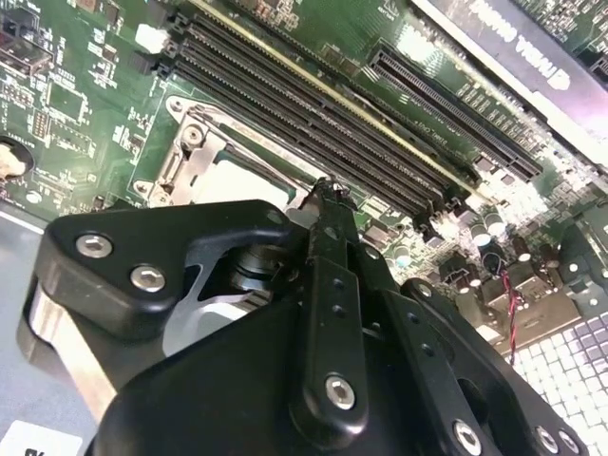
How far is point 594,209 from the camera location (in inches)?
7.04

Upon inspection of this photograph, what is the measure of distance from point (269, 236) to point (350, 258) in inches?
1.20

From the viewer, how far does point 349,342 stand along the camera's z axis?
7.4cm

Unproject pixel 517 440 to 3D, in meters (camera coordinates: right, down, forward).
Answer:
(0.044, 0.044, 0.076)

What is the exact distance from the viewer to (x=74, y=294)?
0.07 m

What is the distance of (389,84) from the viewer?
0.15 m

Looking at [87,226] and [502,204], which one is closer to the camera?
[87,226]

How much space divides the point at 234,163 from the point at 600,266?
178 millimetres

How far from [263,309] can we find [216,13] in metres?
0.11

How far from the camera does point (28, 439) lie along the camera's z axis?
6.48 inches

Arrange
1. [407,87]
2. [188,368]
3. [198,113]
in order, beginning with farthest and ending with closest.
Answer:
[198,113] → [407,87] → [188,368]

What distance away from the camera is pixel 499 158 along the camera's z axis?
0.16m

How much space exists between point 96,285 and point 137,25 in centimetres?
12.6

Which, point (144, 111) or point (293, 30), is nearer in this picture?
point (293, 30)

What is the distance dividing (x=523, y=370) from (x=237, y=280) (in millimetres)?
169

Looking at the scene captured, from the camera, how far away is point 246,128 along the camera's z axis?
0.559 feet

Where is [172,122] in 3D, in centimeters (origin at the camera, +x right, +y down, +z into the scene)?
(-6.0, -4.8, 17.4)

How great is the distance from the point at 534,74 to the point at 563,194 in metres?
0.12

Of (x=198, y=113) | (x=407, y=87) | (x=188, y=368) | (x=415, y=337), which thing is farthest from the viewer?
(x=198, y=113)

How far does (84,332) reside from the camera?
0.07 m

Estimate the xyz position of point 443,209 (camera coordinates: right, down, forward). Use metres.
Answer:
(0.067, -0.008, 0.178)

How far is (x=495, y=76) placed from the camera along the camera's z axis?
0.08 metres
